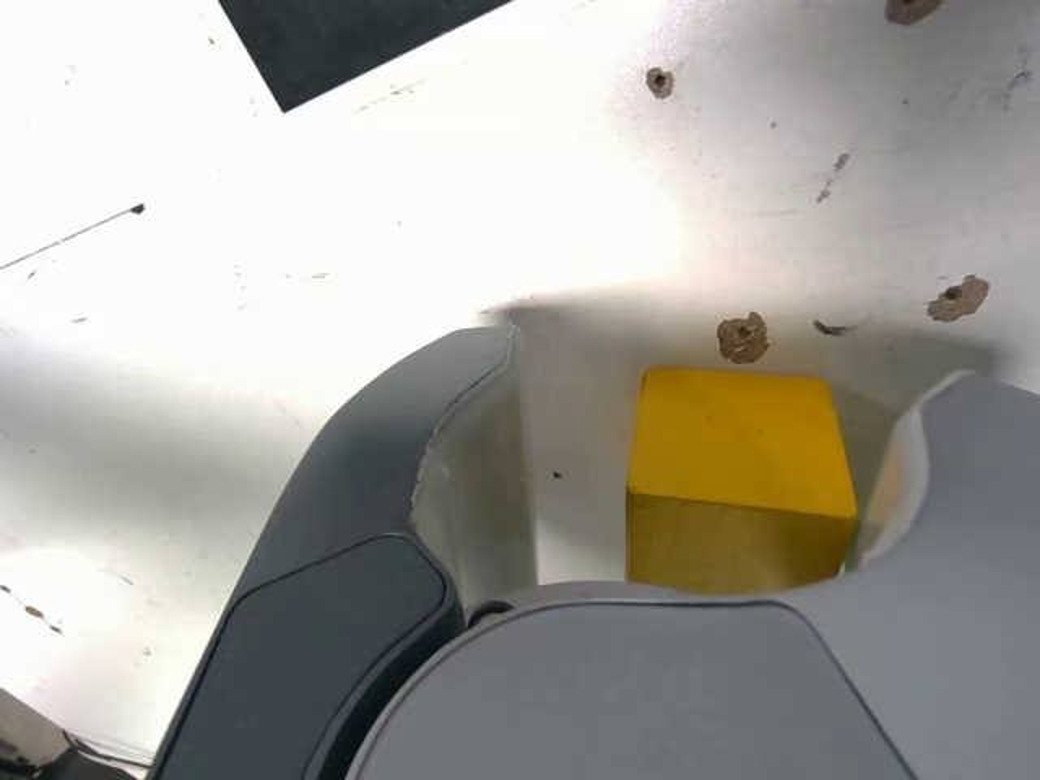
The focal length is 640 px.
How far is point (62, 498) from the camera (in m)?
0.256
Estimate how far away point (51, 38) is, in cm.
13.3
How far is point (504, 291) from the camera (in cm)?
14.5
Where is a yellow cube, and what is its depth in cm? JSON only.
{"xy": [741, 499], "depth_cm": 10.9}
